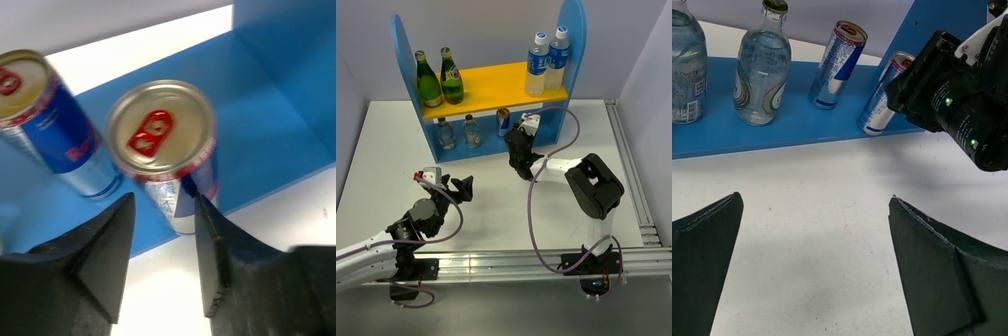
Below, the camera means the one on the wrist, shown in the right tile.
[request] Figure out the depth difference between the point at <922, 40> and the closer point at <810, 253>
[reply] It's 0.22 m deeper.
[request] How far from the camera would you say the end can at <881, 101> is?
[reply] 0.44 m from the camera.
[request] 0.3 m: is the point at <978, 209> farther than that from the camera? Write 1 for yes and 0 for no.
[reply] 1
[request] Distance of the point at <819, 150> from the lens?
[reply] Close to 0.44 m.
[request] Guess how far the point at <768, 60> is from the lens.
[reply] Around 0.32 m.
